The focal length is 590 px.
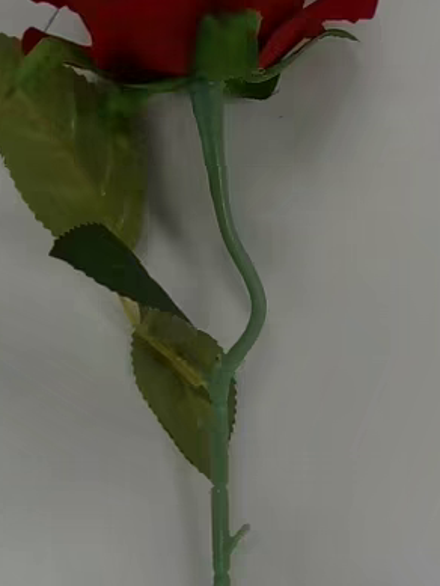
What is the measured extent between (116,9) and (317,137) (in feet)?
0.26

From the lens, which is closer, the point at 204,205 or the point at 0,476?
the point at 204,205

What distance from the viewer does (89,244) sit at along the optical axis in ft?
0.49

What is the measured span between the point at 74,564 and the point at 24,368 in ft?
0.25

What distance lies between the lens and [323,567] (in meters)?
0.20

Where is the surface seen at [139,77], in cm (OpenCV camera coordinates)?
(-1.9, -5.0, 14.6)

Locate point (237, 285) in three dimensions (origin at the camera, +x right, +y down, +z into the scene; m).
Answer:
(0.006, -0.002, 0.192)

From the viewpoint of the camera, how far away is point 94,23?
0.13 meters

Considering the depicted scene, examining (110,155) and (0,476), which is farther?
(0,476)

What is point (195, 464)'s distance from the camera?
196mm

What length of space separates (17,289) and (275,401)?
93mm

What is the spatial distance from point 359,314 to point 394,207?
0.04 metres

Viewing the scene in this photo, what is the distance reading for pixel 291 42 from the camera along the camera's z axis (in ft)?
0.47

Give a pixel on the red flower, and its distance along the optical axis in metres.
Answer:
(219, 479), 0.186 metres

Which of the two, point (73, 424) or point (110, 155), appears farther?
point (73, 424)

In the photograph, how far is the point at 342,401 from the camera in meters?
0.19

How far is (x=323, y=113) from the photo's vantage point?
183mm

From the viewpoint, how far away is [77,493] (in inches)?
8.18
